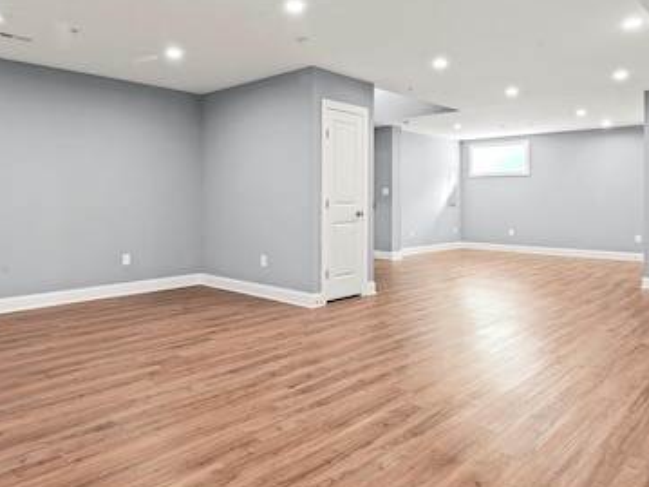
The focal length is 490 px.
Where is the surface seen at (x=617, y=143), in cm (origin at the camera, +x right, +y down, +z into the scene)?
(555, -193, 941)

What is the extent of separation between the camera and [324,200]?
528cm

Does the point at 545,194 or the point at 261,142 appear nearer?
the point at 261,142

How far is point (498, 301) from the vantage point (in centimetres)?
569

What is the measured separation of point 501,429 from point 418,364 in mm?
981

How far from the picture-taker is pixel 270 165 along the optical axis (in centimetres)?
557

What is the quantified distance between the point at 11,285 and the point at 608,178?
32.7 feet

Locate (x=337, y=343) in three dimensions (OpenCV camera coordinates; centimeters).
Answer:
(9, 78, 398)

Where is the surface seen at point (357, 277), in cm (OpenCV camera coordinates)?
(37, 38, 582)

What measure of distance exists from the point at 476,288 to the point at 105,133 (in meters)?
5.02

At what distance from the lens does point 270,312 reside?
5023mm

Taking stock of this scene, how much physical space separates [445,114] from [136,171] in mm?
5036

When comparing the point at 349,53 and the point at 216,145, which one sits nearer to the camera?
the point at 349,53

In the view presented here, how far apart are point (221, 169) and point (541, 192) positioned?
7.19 meters

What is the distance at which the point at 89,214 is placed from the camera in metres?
5.46

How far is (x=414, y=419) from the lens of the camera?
2.63 metres

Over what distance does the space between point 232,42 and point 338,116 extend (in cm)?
159

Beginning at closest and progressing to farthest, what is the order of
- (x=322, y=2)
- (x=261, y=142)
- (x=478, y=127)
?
(x=322, y=2)
(x=261, y=142)
(x=478, y=127)

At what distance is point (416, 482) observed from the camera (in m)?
2.05

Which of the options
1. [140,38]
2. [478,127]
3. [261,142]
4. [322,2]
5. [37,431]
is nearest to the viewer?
[37,431]

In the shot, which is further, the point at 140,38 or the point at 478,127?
the point at 478,127

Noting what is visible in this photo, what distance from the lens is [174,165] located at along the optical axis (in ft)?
20.4

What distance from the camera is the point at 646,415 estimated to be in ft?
8.98
